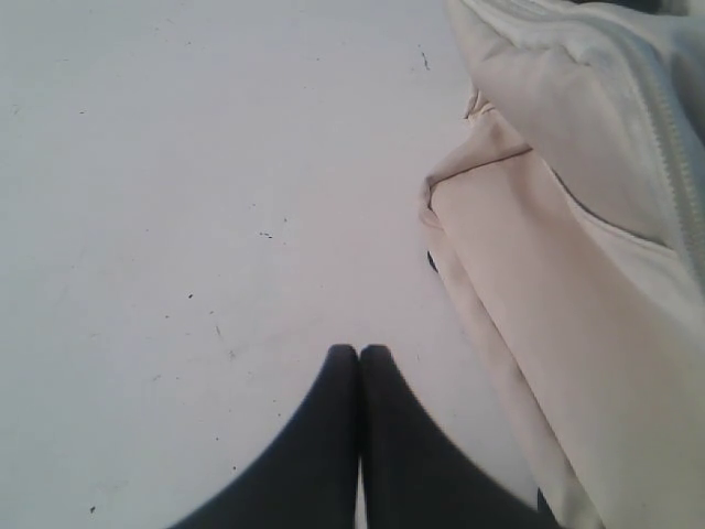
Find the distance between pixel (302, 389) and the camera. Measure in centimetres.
Depth: 25 cm.
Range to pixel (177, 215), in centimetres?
It's about 33 cm away.
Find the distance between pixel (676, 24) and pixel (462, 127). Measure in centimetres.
It comes to 25 cm.
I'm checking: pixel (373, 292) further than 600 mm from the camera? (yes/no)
no
